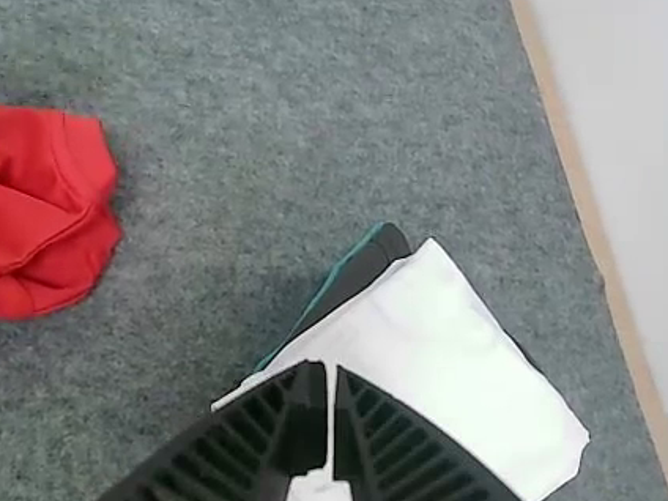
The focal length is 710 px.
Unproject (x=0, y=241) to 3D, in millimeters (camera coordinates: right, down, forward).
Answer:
(-155, -4, 343)

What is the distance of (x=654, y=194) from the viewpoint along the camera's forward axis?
53.7 cm

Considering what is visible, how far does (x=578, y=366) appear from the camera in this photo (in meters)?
0.50

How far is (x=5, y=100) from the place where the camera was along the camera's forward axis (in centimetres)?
39.1

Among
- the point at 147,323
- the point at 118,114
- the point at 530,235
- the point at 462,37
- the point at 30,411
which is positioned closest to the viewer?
the point at 30,411

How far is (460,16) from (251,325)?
0.35 meters

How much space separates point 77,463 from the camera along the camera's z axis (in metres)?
0.33

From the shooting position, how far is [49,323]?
353mm

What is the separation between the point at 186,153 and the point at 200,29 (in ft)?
0.32

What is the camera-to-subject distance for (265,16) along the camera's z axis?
1.647 feet

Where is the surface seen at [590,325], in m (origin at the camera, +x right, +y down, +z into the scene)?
(0.192, 0.056, 0.522)

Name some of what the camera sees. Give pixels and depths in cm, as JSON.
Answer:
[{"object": "folded white shirt", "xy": [463, 352], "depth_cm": 38.3}]

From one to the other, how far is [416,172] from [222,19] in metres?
0.17

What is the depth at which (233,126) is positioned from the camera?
0.45 metres

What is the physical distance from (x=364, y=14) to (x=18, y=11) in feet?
0.80

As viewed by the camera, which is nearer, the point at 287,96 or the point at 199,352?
the point at 199,352

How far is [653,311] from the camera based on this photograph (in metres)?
0.54

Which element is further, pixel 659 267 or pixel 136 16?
pixel 659 267
